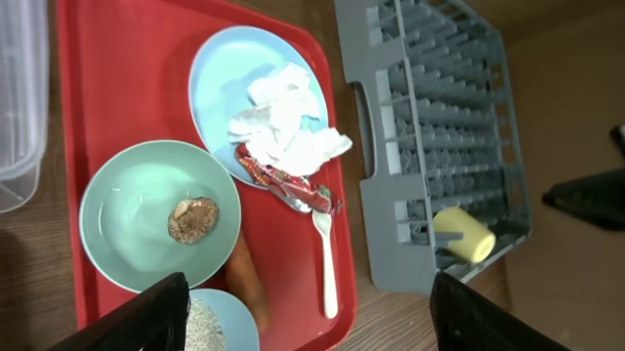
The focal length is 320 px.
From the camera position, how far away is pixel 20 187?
216 mm

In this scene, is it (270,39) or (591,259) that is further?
(591,259)

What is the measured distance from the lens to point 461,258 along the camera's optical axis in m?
0.515

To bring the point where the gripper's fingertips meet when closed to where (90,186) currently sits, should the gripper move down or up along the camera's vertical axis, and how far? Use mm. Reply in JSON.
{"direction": "up", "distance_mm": 27}

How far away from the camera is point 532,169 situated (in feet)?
2.523

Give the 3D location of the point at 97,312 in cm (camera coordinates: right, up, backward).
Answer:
(-16.8, -10.6, -24.4)

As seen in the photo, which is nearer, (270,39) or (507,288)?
(270,39)

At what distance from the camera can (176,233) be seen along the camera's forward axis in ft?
0.867

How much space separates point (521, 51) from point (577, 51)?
0.109 m

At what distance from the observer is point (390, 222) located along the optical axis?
44.7 cm

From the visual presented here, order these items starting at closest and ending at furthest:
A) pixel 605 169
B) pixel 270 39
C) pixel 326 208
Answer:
1. pixel 326 208
2. pixel 270 39
3. pixel 605 169

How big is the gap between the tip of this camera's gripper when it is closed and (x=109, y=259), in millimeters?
209

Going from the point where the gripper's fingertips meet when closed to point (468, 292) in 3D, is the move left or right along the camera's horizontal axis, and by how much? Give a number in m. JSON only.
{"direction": "right", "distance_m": 0.039}

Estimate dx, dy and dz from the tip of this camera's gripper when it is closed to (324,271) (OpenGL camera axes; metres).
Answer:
(0.016, -0.085, -0.302)

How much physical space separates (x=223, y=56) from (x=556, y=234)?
847mm

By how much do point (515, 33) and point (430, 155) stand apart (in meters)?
0.434

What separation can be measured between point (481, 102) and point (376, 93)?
341mm

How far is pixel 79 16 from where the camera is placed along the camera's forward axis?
260mm

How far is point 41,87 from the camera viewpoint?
0.159 m

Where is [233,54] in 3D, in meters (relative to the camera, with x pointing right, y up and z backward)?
(-0.087, 0.135, -0.348)

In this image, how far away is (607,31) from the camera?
0.672 m

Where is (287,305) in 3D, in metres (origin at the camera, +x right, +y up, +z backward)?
(-0.029, -0.149, -0.364)

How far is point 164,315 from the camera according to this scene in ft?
0.260

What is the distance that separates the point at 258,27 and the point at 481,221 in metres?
0.565

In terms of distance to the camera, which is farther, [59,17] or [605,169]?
[605,169]

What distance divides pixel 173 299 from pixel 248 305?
0.747 feet

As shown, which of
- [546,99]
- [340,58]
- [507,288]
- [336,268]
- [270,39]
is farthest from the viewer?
[507,288]
